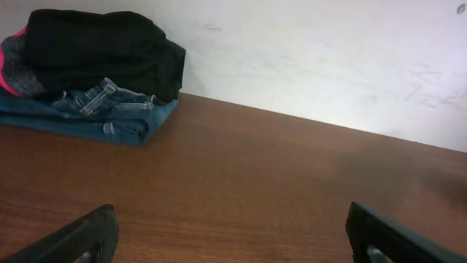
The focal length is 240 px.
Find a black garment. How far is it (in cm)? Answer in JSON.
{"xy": [86, 47], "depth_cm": 36.0}
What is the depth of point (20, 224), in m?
0.242
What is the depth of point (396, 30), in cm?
55.0
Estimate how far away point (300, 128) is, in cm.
59.4
